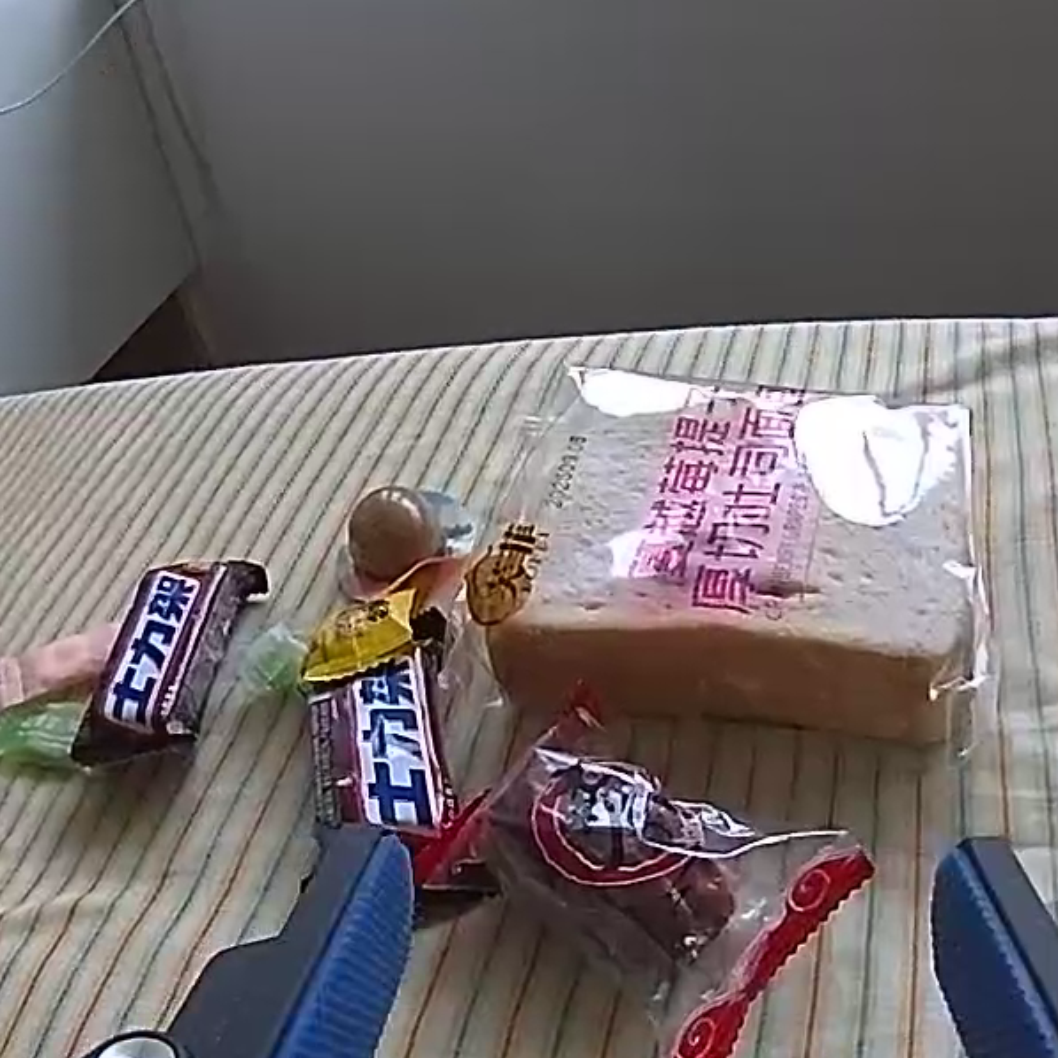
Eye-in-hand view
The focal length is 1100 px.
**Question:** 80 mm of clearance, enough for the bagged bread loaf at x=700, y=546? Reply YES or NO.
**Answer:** NO

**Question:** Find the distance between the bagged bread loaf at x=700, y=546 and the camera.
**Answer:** approx. 23.2 cm

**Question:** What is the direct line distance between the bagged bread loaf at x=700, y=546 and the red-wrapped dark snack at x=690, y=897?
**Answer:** approx. 7.9 cm

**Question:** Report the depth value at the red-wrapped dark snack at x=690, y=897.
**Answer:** approx. 18.4 cm

